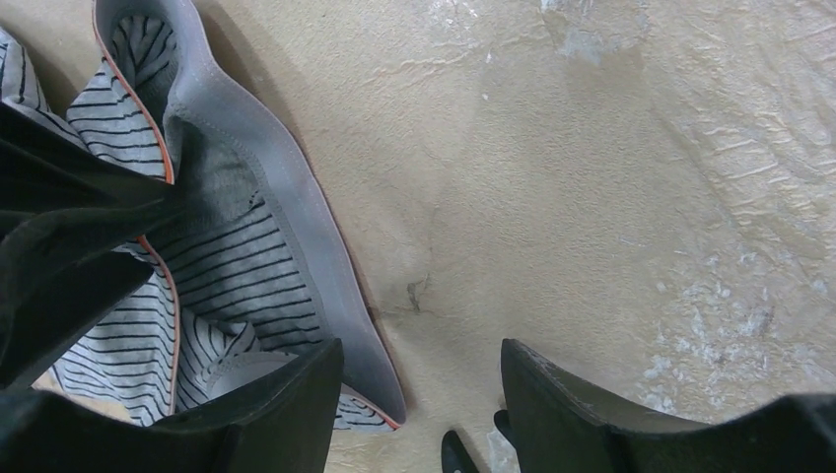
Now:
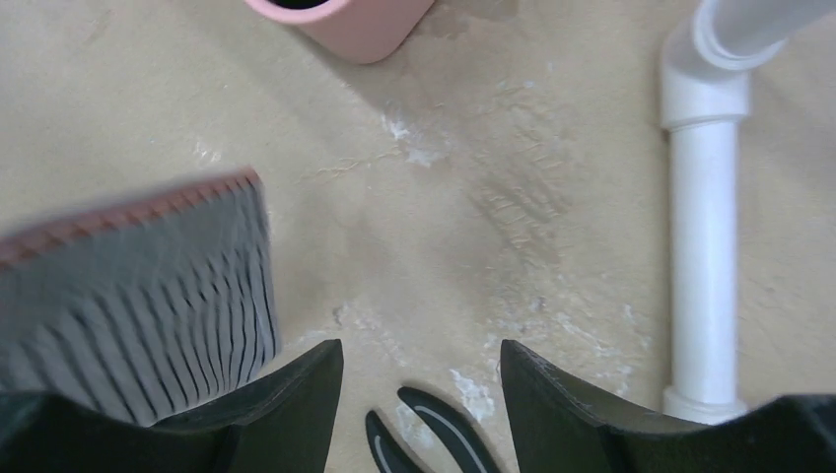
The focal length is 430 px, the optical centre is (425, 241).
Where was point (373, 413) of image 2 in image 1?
[453, 434]
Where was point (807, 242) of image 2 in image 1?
out of view
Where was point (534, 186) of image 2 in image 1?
[807, 112]
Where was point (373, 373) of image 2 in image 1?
[458, 382]
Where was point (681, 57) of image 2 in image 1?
out of view
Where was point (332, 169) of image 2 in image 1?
[425, 62]
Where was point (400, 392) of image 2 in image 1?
[495, 416]
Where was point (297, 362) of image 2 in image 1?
on the gripper
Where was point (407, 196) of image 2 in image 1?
[550, 116]
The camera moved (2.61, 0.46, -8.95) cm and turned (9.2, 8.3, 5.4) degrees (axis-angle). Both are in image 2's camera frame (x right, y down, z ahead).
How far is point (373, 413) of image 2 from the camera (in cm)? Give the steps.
Match in image 1: (453, 434)
Lens distortion: small
Corrected for the turn = (453, 434) rotated by (-9.2, -8.3, -5.4) degrees = (413, 523)
Disparity in y = 523 − 413 = 110 px
Pixels from centre = 523 − 241 = 282 px
Depth = (focal length × move down − pixels from centre × move ahead) ÷ disparity = (430 × 0.46 − 282 × (-8.95)) ÷ 110 = (197.8 − (-2523.9)) ÷ 110 = 2721.7 ÷ 110 = 24.7 cm
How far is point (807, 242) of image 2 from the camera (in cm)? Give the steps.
Match in image 1: out of view, so can't triangulate
Depth by eye ≈ 20.5 cm
